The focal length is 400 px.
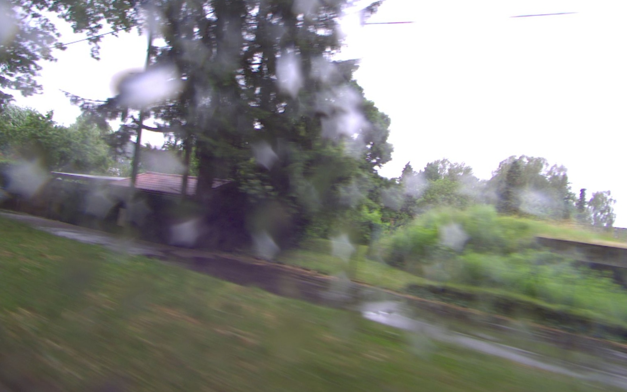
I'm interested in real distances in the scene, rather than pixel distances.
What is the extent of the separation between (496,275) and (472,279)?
94cm

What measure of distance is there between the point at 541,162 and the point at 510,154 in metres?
4.86

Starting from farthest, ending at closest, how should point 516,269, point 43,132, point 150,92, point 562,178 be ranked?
point 562,178 > point 43,132 > point 150,92 > point 516,269

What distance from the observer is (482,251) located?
1428cm

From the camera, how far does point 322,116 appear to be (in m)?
14.5

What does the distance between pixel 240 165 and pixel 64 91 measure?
7816 mm

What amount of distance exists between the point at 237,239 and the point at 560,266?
1070 centimetres

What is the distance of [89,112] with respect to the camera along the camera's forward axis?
1519 centimetres

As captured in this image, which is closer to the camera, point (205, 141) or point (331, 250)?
point (205, 141)

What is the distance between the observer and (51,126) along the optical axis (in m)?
29.8

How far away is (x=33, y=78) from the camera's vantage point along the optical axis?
50.1ft

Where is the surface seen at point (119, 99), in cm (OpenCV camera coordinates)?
(-723, -345, 1480)

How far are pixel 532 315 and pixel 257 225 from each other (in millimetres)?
9746

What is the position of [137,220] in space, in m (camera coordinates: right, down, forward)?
(-6.81, 0.91, 15.33)

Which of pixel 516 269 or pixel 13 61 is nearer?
pixel 516 269

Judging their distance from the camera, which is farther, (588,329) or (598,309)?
(598,309)

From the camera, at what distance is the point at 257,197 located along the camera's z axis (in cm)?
1166

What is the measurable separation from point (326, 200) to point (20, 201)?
54.1ft

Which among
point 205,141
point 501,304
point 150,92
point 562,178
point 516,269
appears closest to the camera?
point 501,304

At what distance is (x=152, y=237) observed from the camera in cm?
1484

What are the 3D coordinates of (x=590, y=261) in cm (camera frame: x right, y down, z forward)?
(863, 198, 1257)

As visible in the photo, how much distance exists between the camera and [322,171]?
13.5 m

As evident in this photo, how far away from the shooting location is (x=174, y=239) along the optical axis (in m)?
14.4
